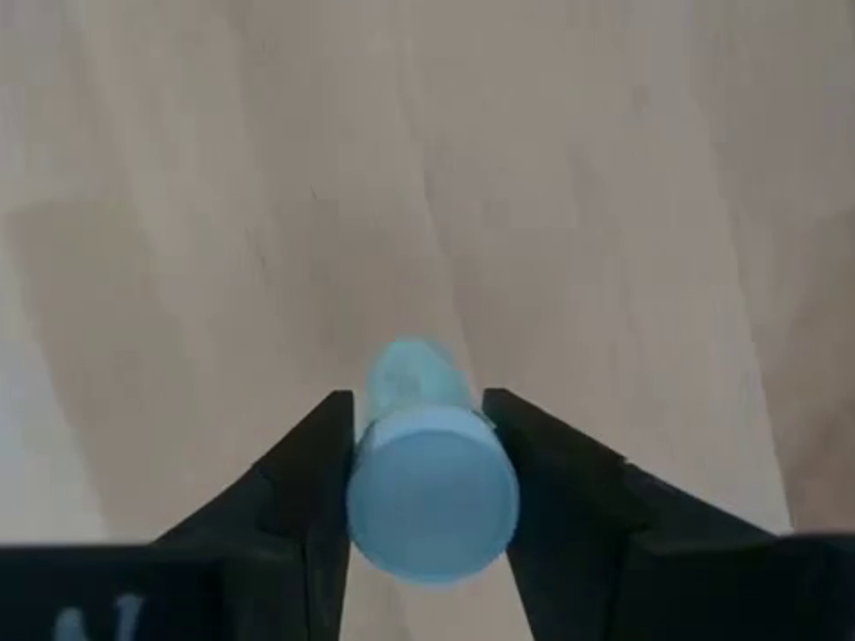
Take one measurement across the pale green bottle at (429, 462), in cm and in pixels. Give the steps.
Actual span ≈ 2.4 cm
Opposite edges: (357, 449), (518, 479)
Apparent span = √((518 - 357)² + (479 - 449)²) = 164 px
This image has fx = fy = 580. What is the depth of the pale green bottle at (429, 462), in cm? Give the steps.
Distance = focal length × actual span / apparent span = 580 × 2.4 / 164 = 8.5 cm
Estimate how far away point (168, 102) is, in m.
0.194
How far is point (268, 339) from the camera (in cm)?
20.3
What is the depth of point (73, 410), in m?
0.209
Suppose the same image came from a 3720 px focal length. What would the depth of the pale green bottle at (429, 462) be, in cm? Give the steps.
Distance = focal length × actual span / apparent span = 3720 × 2.4 / 164 = 54.4 cm
